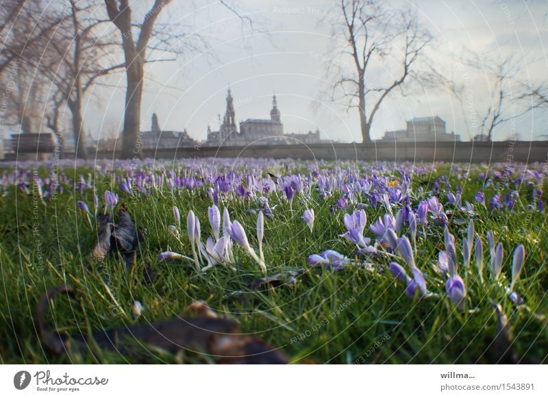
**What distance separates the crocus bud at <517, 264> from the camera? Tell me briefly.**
Maybe 51 cm.

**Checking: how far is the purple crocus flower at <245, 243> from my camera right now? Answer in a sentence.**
I'd say 59 cm.

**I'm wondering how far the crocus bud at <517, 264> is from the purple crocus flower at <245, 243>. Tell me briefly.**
Looks like 36 cm.

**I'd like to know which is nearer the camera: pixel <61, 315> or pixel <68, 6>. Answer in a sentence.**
I'd say pixel <61, 315>.

